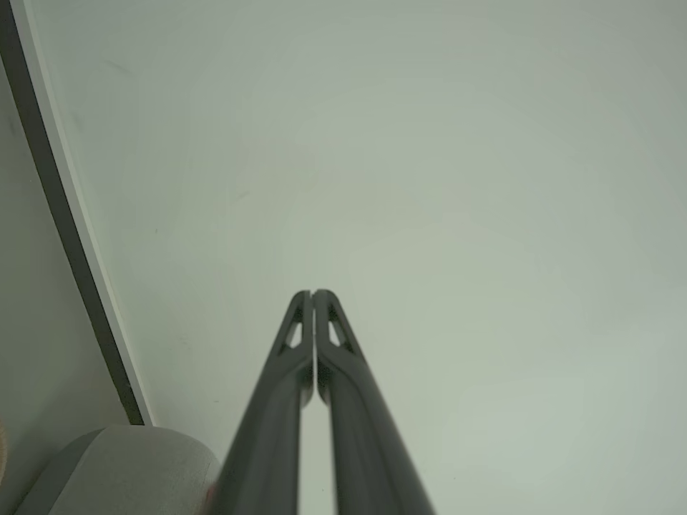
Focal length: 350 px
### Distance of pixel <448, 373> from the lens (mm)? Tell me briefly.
In this image, the depth of pixel <448, 373> is roughly 848mm.

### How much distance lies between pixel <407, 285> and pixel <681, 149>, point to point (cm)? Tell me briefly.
Measured point to point, pixel <407, 285> and pixel <681, 149> are 52.2cm apart.

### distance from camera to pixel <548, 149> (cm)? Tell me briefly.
The distance from the camera to pixel <548, 149> is 63.0cm.

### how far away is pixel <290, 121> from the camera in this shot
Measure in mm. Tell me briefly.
The range from the camera to pixel <290, 121> is 580mm.

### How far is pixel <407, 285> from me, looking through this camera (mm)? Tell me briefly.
The z-distance from the camera to pixel <407, 285> is 736mm.

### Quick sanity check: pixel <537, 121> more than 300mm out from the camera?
yes

